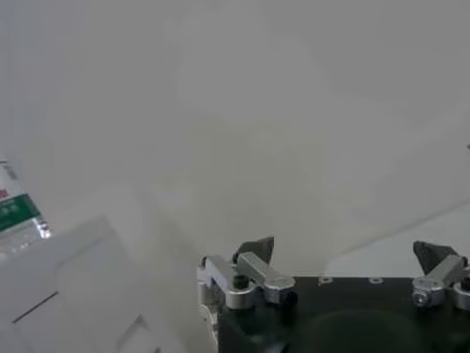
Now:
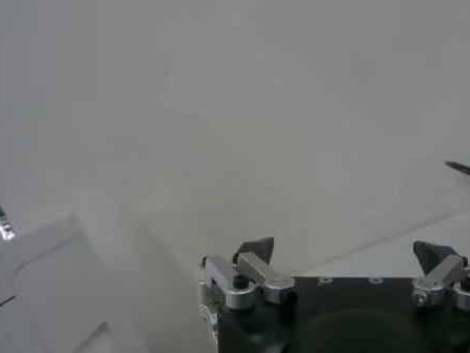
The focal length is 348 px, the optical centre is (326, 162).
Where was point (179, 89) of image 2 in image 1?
[198, 84]
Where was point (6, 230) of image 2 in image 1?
[44, 228]
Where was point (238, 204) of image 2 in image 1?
[261, 197]
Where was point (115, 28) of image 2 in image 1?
[132, 28]
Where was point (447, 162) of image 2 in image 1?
[469, 146]
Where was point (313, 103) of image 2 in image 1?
[332, 93]
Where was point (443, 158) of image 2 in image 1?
[462, 143]
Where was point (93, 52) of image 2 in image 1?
[112, 52]
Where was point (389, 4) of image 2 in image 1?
out of view
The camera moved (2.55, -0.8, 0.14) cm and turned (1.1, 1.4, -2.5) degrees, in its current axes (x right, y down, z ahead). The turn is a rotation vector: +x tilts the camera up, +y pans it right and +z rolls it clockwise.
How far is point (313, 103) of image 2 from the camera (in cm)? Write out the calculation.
Same point in image 1: (332, 93)
Lens distortion: small
Without the rotation = (332, 93) rotated by (-1.1, -1.4, 2.5) degrees = (326, 100)
Parallax in x = 326 - 313 = 13 px
Pixels from centre = 326 - 326 = 0 px
Depth = (focal length * move right - pixels from centre * move ahead) / parallax = (348 * 2.55 - 0 * 0.14) / 13 = (887.4 - 0) / 13 = 887.4 / 13 = 68.3 cm
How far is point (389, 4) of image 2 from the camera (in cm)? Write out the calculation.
Same point in image 1: out of view, so can't triangulate
Depth by eye ≈ 64.5 cm
